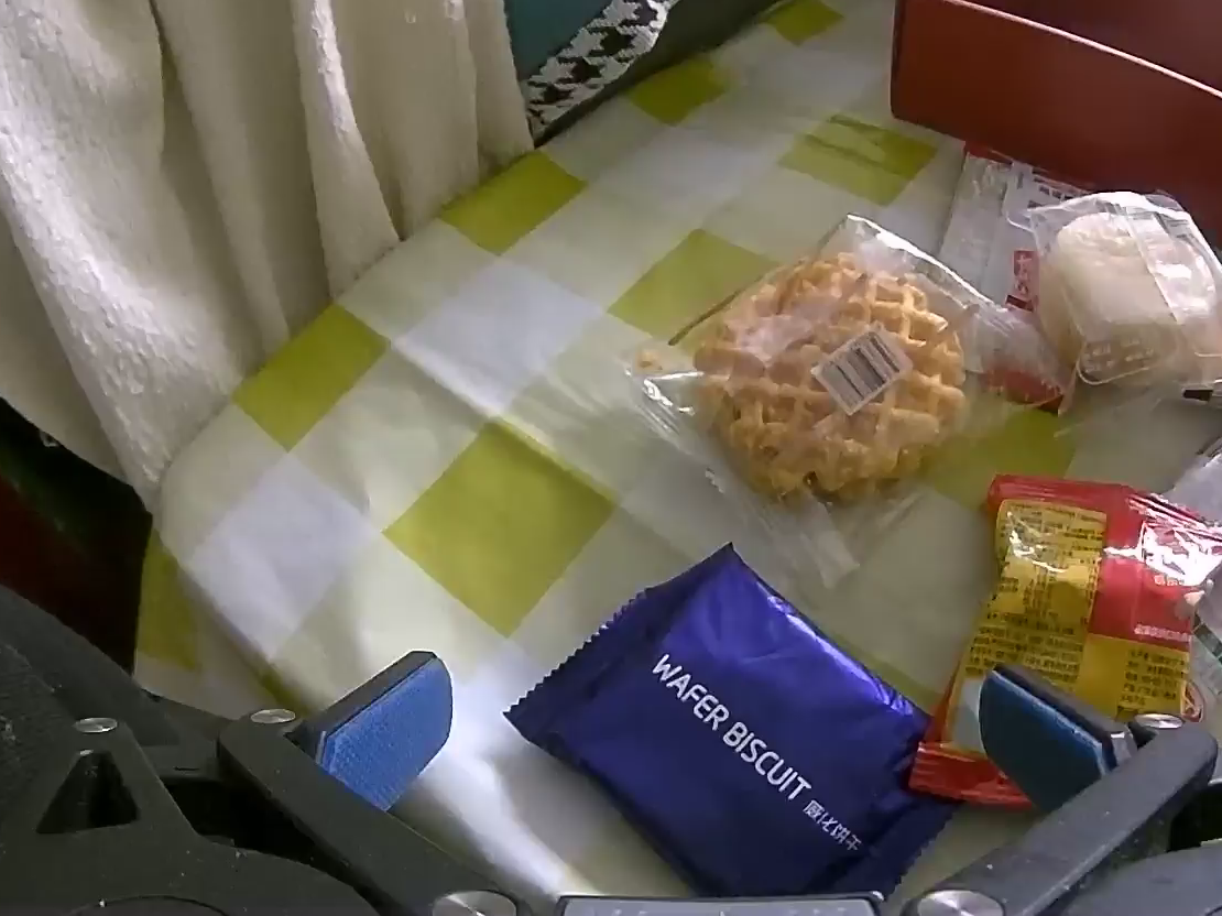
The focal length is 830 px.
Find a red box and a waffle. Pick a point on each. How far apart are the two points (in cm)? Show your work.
Red box: at (1105, 66), depth ≈ 28.2 cm
Waffle: at (775, 418), depth ≈ 24.5 cm
Gap across the image ≈ 20.9 cm
Depth gap = 28.2 - 24.5 = 3.7 cm
Distance = √(gap across the image² + depth gap²) = √(20.9² + 3.7²) = 21.2 cm
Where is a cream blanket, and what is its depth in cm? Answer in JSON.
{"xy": [175, 41], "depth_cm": 20.4}
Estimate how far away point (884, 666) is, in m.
0.223
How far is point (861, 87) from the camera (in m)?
0.381
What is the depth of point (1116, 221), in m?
0.239
